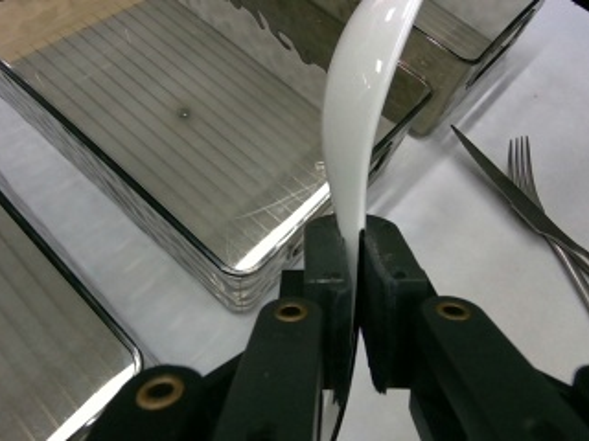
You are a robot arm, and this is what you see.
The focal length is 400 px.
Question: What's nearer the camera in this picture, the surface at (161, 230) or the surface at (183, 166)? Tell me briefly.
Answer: Going with the surface at (161, 230).

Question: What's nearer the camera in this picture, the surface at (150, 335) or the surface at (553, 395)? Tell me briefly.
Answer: Going with the surface at (553, 395).

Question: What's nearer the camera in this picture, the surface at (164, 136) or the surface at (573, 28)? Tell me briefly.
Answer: Going with the surface at (164, 136).

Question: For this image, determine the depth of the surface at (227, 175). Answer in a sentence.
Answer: It's roughly 10.4 inches from the lens.

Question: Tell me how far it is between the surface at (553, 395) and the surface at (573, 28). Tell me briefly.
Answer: Straight line: 18.4 inches.

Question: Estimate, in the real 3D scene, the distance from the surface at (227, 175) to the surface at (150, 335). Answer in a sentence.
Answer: It's about 4.2 inches.

